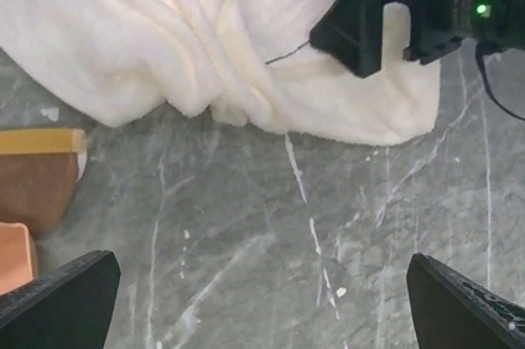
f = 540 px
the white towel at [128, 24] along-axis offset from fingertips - 10.6 in.
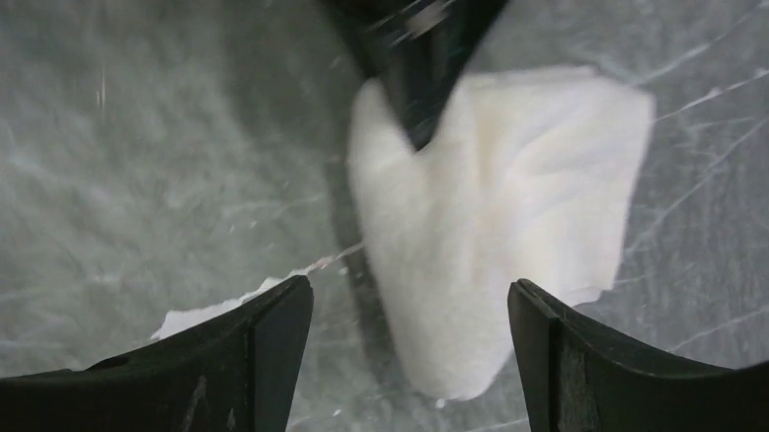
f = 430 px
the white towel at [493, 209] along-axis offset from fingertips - 3.3 in.
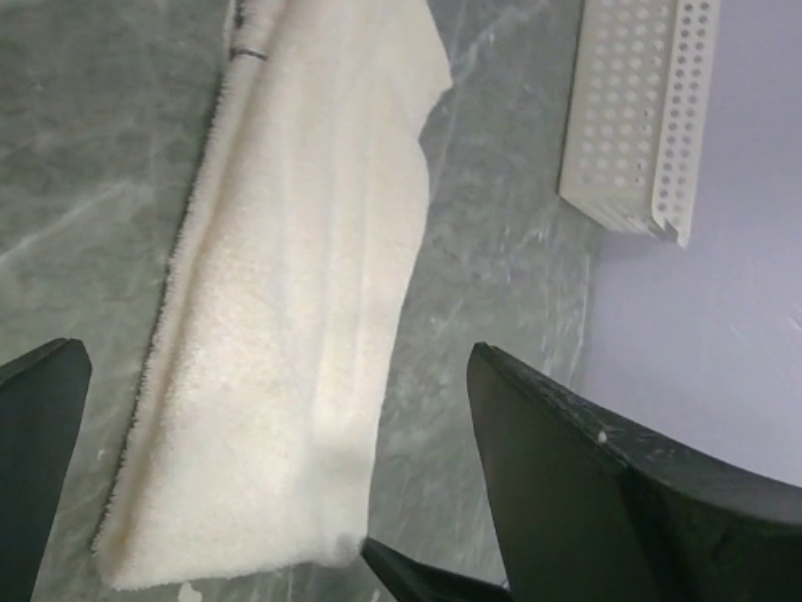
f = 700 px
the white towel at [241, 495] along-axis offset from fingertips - 1.1 in.
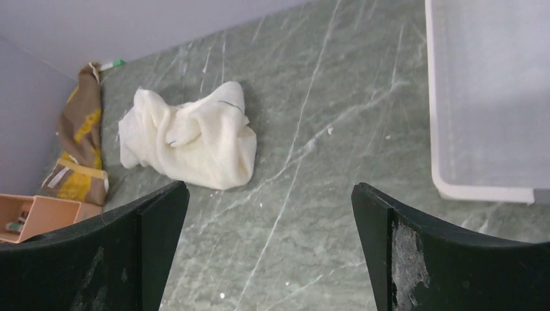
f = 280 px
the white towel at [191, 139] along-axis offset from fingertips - 9.0 in.
